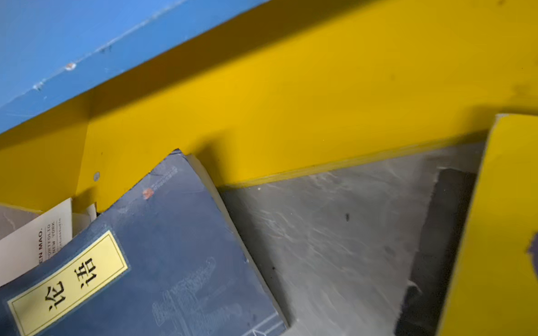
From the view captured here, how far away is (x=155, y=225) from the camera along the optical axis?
214mm

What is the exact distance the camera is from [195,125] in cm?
26.4

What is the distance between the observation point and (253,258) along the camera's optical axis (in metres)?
0.215

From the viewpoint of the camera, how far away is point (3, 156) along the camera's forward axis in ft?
0.861

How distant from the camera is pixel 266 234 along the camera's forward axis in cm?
21.6

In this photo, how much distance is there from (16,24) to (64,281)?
167mm

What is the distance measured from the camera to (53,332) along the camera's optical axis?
215mm

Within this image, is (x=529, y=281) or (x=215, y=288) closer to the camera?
(x=529, y=281)

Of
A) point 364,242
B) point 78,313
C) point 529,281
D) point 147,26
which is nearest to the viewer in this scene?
point 147,26

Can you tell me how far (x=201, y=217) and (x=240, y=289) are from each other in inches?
2.02

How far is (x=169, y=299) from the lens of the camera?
0.204 meters

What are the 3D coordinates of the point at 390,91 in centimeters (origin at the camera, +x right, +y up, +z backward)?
(7.4, 4.3, -19.4)

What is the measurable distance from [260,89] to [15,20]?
0.150 meters

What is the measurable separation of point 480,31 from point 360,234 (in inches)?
4.97

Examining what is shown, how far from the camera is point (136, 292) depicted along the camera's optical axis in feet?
0.690

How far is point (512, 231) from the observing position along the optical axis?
12.7 centimetres

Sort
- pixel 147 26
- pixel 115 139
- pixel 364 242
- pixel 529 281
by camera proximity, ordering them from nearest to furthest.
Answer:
1. pixel 147 26
2. pixel 529 281
3. pixel 364 242
4. pixel 115 139

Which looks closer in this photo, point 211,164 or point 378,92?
point 378,92

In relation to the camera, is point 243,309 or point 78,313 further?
point 78,313

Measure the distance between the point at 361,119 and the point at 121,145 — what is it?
9.06 inches

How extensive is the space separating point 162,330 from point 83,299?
0.224ft

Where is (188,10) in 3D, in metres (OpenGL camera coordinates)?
(-0.024, 0.043, -0.091)

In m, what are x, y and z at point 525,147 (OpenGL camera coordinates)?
(0.106, 0.008, -0.132)
